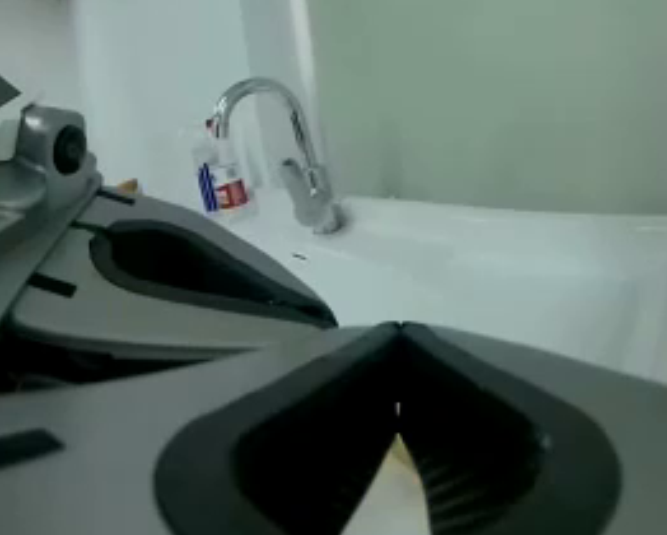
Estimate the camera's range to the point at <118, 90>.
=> About 1.72 m.
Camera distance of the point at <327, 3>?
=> About 0.72 m.
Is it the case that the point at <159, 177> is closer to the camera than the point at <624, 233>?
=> No.
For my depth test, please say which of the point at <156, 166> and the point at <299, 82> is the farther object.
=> The point at <156, 166>.
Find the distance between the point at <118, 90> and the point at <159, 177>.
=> About 0.67 m.
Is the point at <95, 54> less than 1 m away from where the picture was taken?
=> No.
